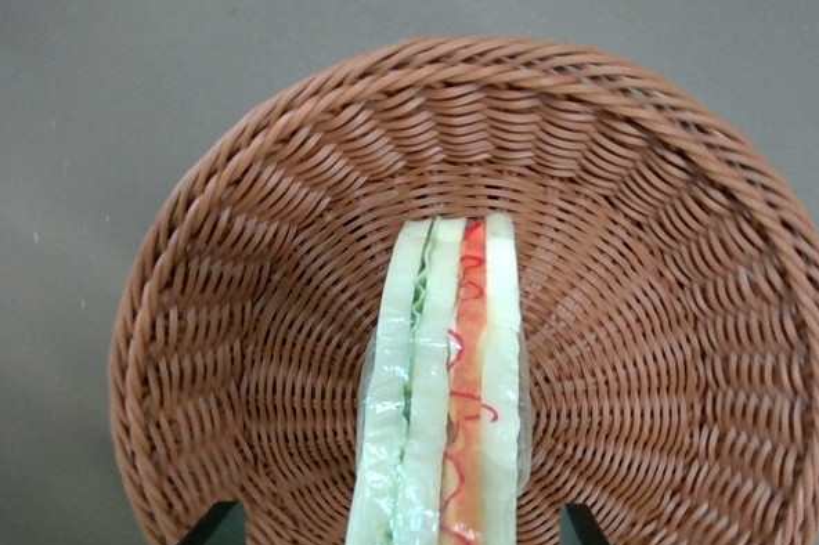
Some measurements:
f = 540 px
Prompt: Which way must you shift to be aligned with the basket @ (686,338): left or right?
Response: right

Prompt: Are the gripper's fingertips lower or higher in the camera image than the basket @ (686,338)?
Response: lower

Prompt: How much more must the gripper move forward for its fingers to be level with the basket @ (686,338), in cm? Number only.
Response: 9.3

